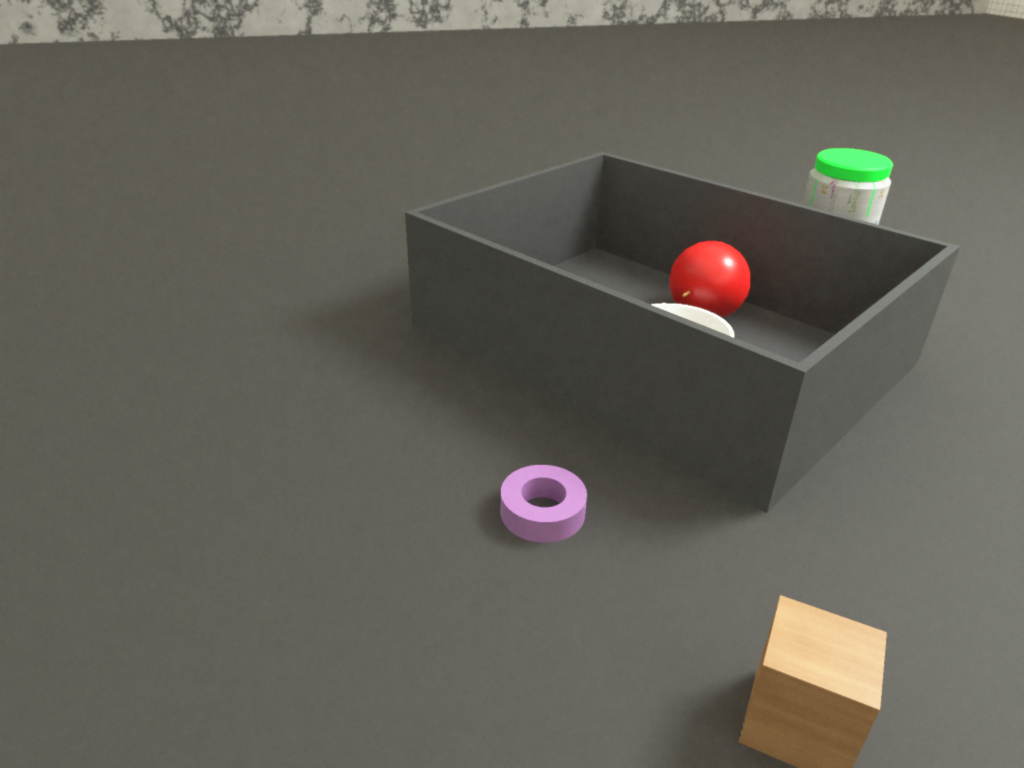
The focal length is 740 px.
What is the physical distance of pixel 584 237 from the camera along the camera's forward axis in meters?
0.914

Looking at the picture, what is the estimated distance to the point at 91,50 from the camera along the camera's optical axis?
209.1 centimetres

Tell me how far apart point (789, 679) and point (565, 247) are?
62.5 centimetres

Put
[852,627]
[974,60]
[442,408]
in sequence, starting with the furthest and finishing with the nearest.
[974,60], [442,408], [852,627]

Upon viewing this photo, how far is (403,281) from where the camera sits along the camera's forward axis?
85.4 cm

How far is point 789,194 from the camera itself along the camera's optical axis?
1.138 meters

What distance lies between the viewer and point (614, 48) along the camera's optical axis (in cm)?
227.7

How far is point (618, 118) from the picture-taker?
1527mm

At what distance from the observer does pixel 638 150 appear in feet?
4.362

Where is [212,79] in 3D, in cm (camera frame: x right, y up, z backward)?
(-71.9, 73.1, -178.5)

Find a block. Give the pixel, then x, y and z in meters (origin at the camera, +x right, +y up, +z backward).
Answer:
(815, 688), at (0.142, -0.142, -0.347)

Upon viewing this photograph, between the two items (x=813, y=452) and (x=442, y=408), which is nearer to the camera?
(x=813, y=452)

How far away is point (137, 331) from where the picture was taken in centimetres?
74.5

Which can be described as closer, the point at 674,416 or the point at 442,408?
the point at 674,416

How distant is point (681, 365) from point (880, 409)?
0.231m

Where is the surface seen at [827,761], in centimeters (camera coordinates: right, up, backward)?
(15.5, -18.6, -36.6)

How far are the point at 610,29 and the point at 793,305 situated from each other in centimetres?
218.7

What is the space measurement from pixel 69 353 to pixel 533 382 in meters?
0.443
